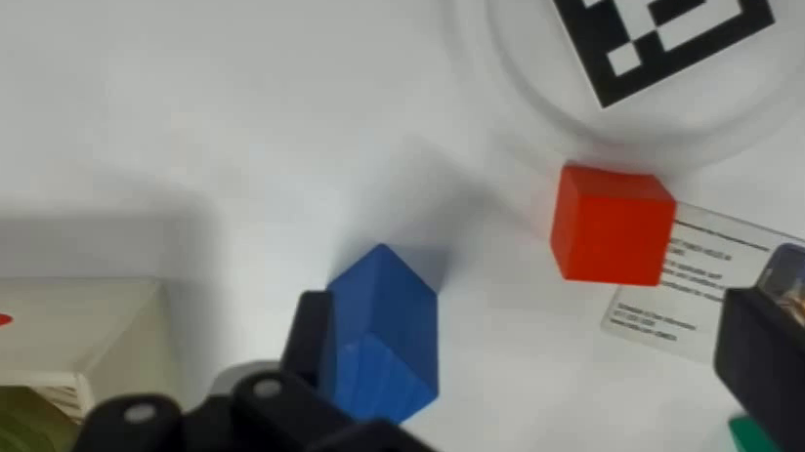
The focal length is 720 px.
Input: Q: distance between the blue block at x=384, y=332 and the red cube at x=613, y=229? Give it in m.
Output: Roughly 0.074 m
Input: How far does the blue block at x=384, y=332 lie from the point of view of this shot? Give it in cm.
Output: Roughly 20.8 cm
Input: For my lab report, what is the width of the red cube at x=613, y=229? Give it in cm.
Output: Roughly 3.6 cm
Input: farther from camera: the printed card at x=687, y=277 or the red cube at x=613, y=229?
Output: The printed card
